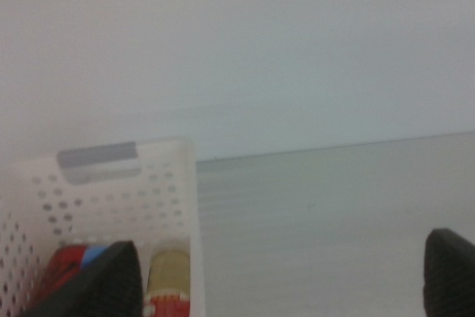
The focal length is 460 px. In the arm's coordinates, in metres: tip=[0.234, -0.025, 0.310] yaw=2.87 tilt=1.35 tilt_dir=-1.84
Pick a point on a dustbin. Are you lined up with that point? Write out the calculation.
Dustbin: at (119, 184)
Where the gripper would land if lowered vertically: below the picture
Gap right in the picture: about -0.159 m
Gap up in the picture: about 0.279 m
Picture right, in the arm's axes = (cos(yaw), sin(yaw)) = (cos(2.87), sin(2.87)) = (-0.963, 0.268)
Picture up, in the arm's axes = (-sin(yaw), cos(yaw)) = (-0.268, -0.963)
Move = gap right * picture right + gap up * picture up = -0.159 * (-0.963, 0.268) + 0.279 * (-0.268, -0.963) = (0.078, -0.311) m
New position = tip + move = (0.234, -0.025) + (0.078, -0.311) = (0.312, -0.336) m
Length of the move = sqrt(0.078^2 + (-0.311)^2) = 0.321 m
Lined up (within 0.02 m)? 0.321 >= 0.02, so no
